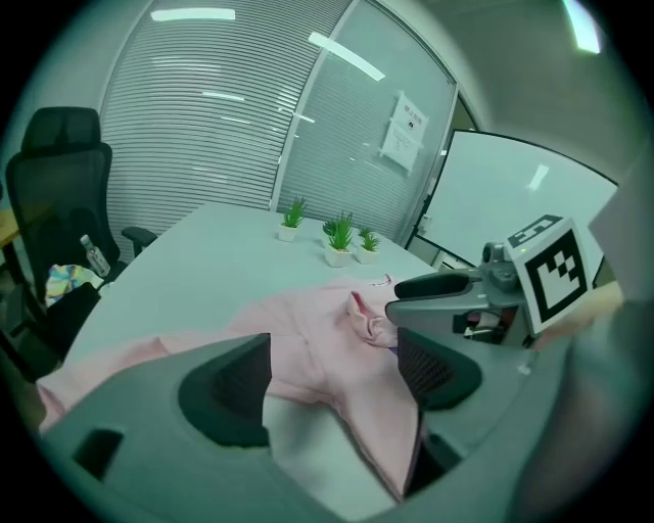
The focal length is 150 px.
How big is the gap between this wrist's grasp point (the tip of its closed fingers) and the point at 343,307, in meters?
0.142

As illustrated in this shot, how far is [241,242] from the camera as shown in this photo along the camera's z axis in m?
0.346

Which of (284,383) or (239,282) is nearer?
(284,383)

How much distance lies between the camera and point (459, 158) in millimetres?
778

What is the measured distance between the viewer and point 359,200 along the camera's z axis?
0.961m

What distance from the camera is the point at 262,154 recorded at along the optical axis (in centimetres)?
61.3

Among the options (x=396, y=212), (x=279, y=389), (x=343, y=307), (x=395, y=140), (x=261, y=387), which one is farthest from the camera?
(x=396, y=212)

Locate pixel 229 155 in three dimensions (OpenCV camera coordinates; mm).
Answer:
(-469, -472, 553)

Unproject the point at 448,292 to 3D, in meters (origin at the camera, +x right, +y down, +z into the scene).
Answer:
(0.149, 0.044, 0.168)

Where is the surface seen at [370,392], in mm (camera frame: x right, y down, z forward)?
(41, 143, 131)

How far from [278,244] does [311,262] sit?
4.24 inches

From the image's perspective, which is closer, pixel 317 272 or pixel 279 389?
pixel 279 389

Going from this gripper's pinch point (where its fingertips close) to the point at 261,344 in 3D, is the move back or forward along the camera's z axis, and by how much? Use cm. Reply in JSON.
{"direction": "back", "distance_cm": 4.1}

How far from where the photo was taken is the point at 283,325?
0.602 ft

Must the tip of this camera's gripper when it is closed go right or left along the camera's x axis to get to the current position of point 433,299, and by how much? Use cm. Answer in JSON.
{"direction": "right", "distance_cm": 8.9}

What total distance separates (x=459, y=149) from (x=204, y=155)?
1.530m

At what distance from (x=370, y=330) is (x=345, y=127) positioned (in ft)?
3.152

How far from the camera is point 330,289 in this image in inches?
11.17

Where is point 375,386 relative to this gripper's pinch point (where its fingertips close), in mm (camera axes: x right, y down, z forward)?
(40, 89, 29)

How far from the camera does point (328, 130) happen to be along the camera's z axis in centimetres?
67.3

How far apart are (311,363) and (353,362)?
0.051 m

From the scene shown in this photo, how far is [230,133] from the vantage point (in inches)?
19.77

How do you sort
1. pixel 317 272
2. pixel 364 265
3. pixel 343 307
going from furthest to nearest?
pixel 364 265
pixel 317 272
pixel 343 307

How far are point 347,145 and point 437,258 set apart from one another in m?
1.857

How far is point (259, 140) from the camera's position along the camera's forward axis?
1.881 feet

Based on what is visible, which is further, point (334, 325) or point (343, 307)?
point (343, 307)

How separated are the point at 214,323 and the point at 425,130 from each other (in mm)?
1522
